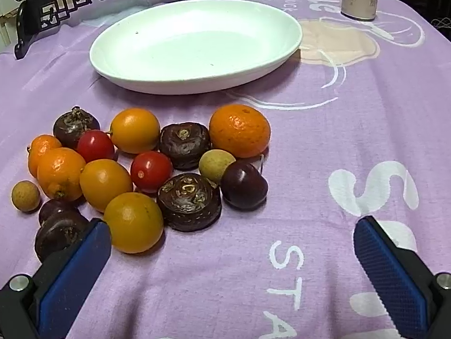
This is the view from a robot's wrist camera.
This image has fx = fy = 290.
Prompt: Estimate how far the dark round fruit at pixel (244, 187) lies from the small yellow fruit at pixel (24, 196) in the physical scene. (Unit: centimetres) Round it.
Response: roughly 17 cm

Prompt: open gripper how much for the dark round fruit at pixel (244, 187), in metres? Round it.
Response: roughly 0.03 m

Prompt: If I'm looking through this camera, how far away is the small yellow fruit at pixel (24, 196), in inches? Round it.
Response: roughly 7 in

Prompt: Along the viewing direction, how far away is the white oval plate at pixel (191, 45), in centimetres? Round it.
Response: roughly 37 cm

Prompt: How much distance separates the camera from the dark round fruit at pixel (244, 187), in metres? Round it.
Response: roughly 0.18 m

